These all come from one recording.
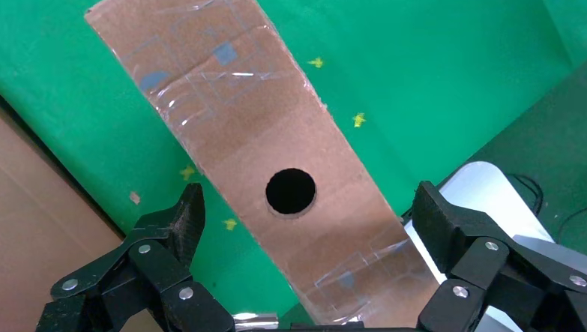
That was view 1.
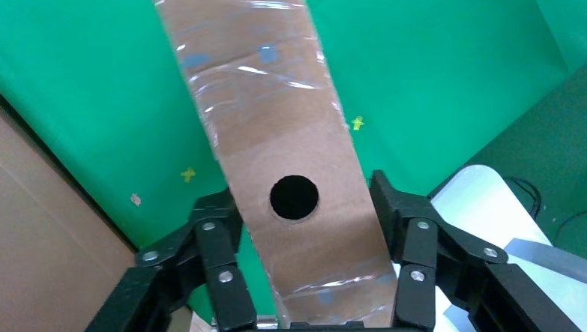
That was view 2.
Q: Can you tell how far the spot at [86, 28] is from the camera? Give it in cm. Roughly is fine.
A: approximately 30 centimeters
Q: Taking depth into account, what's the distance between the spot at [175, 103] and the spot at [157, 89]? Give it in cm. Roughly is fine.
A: approximately 2 centimeters
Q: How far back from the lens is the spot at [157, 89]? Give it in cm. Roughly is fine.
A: approximately 33 centimeters
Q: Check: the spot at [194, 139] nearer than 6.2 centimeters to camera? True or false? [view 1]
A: false
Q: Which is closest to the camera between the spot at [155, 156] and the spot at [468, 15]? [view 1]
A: the spot at [155, 156]
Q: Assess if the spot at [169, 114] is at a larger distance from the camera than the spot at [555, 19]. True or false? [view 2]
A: false
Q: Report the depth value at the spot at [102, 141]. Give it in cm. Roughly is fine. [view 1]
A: approximately 32 centimeters
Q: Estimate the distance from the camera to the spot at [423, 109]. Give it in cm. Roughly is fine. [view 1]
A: approximately 41 centimeters
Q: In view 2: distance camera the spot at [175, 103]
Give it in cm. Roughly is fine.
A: approximately 33 centimeters
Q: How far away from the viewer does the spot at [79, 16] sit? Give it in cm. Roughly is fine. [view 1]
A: approximately 30 centimeters
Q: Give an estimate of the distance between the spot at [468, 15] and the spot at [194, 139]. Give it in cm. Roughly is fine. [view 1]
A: approximately 42 centimeters
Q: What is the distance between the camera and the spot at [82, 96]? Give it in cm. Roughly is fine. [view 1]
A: approximately 31 centimeters
